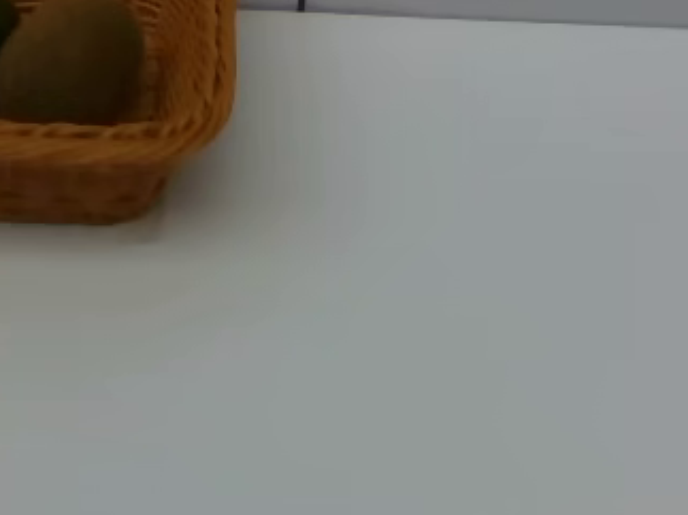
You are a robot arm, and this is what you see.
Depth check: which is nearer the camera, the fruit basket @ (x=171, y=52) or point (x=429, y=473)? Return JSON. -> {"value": "point (x=429, y=473)"}
